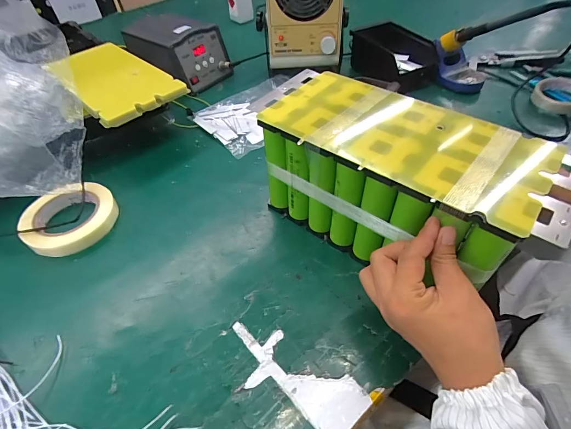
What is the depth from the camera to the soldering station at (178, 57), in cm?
70.6
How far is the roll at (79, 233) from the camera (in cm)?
45.3
